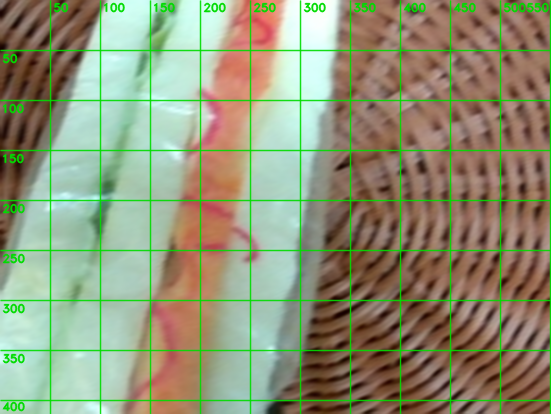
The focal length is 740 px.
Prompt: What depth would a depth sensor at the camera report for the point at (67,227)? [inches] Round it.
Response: 5 in

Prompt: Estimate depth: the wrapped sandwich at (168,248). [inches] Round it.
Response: 5 in

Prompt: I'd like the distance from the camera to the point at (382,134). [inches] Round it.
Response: 8 in

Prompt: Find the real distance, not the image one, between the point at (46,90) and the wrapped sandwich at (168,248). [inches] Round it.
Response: 3 in

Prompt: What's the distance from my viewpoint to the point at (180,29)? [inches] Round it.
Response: 6 in

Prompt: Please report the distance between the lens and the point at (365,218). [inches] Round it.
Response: 8 in

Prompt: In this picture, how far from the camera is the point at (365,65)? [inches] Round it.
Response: 8 in

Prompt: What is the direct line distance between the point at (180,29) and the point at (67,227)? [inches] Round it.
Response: 2 in

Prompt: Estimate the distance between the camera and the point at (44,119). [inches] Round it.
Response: 8 in

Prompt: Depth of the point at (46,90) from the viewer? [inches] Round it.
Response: 8 in

